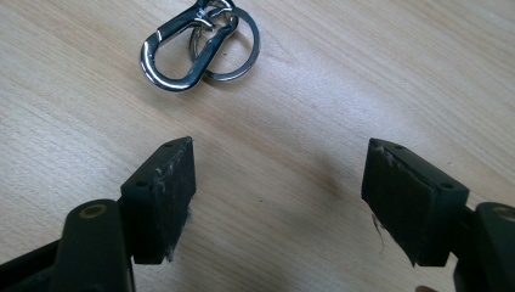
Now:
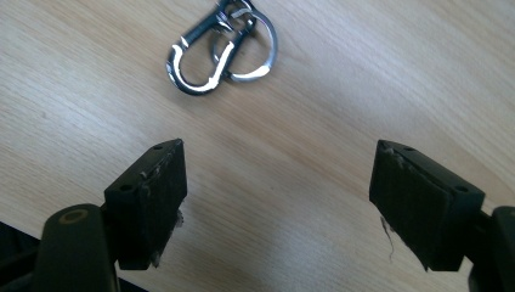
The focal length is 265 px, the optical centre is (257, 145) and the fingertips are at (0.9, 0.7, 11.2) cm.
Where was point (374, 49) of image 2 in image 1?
[359, 49]
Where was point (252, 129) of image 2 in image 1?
[235, 133]
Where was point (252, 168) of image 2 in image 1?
[236, 177]
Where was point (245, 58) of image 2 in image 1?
[227, 59]
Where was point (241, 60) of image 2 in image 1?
[222, 60]
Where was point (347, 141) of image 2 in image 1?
[340, 144]
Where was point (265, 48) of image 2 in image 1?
[247, 48]
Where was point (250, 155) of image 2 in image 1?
[235, 162]
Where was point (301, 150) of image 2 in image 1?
[291, 155]
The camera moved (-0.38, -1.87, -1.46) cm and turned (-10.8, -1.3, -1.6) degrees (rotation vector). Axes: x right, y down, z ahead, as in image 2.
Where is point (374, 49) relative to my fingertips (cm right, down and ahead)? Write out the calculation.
In image 1: (359, 49)
Lens distortion: small
With the camera's turn undone = (359, 49) rotated by (10.8, 1.3, 1.6) degrees = (380, -10)
Shift in y = -10 - 49 = -59 px
Pixels from centre = -10 - 145 = -155 px
Depth = (focal length * move down - pixels from centre * move ahead) / shift = (265 * (-1.87) - (-155) * (-1.46)) / (-59) = (-495.55 - 226.3) / (-59) = -721.85 / (-59) = 12.2 cm
Right of the camera = (x - centre x) * depth / focal length = (374 - 257) * 12.2 / 265 = 5.4 cm
Down from the camera = (y - centre y) * depth / focal length = (49 - 145) * 12.2 / 265 = -4.4 cm
Offset = (right, down, depth) - fingertips = (5.4, -4.4, 12.2) - (0.9, 0.7, 11.2) = (4.5, -5.1, 1.0) cm
Would the fingertips close on that exact spot? no
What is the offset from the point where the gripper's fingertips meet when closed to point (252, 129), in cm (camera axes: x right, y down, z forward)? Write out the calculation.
In image 1: (235, 133)
Lens distortion: small
With the camera's turn undone = (235, 133) rotated by (10.8, 1.3, 1.6) degrees = (242, 81)
Shift in y = 81 - 129 = -48 px
Pixels from centre = 81 - 145 = -64 px
Depth = (focal length * move down - pixels from centre * move ahead) / shift = (265 * (-1.87) - (-64) * (-1.46)) / (-48) = (-495.55 - 93.44) / (-48) = -588.99 / (-48) = 12.3 cm
Right of the camera = (x - centre x) * depth / focal length = (252 - 257) * 12.3 / 265 = -0.2 cm
Down from the camera = (y - centre y) * depth / focal length = (129 - 145) * 12.3 / 265 = -0.7 cm
Offset = (right, down, depth) - fingertips = (-0.2, -0.7, 12.3) - (0.9, 0.7, 11.2) = (-1.1, -1.4, 1.1) cm
Would the fingertips close on that exact spot? maybe
